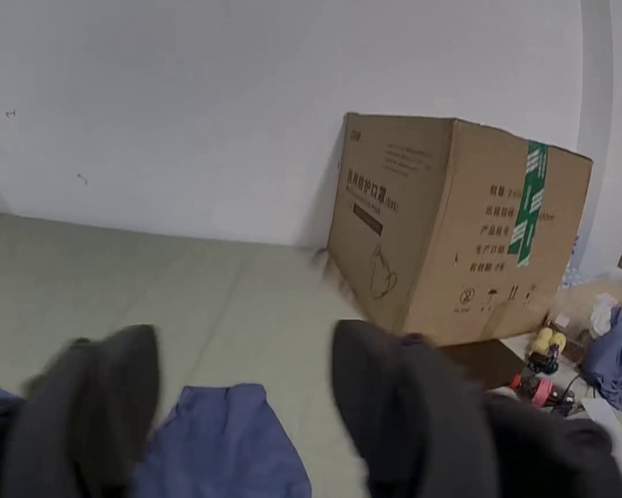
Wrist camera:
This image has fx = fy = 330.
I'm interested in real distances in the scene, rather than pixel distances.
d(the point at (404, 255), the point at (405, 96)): 70.4 centimetres
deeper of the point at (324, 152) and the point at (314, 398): the point at (324, 152)
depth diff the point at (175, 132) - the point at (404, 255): 25.3 centimetres
